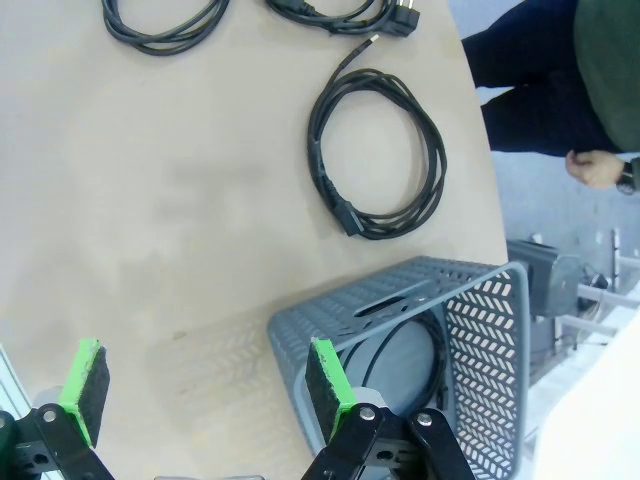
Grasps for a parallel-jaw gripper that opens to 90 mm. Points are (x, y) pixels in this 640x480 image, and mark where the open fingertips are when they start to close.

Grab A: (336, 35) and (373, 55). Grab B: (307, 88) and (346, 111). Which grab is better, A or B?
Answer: B

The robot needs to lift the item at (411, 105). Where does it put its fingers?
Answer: [[301, 181], [331, 164]]

